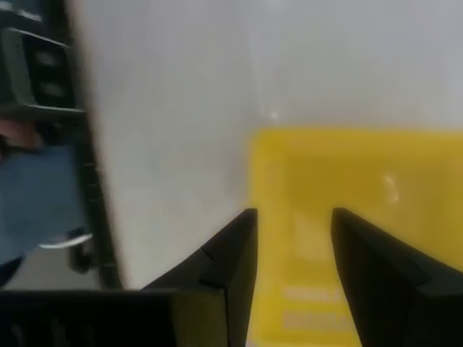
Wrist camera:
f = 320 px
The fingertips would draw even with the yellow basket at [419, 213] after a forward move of 0.088 m.
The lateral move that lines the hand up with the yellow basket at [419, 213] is 0.086 m to the right.
